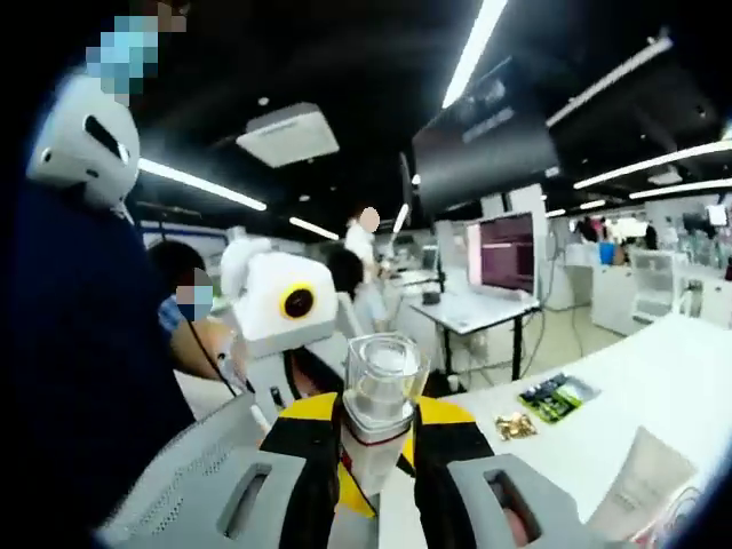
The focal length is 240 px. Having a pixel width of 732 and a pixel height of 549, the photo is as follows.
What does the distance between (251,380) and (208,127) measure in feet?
9.695

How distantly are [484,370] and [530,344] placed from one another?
2.382 ft

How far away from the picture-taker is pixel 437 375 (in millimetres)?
1722

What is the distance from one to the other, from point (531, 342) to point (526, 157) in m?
2.370

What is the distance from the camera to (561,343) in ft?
6.508

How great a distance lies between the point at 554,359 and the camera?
1736mm

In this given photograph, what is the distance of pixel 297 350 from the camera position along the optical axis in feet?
0.593

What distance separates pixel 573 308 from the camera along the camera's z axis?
282.8cm

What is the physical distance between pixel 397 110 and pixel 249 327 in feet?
9.409

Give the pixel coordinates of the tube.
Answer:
[644, 480]

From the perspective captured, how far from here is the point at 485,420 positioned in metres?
0.346

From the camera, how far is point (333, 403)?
99 mm

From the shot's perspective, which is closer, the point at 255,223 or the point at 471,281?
the point at 471,281

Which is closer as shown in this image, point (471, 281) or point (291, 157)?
point (471, 281)

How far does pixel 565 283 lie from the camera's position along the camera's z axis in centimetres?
274.8

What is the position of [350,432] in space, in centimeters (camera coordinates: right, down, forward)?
(-1.4, 6.9, 9.9)

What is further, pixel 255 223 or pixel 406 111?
pixel 255 223

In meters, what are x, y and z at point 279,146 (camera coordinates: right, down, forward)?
(-1.147, -1.588, 2.254)
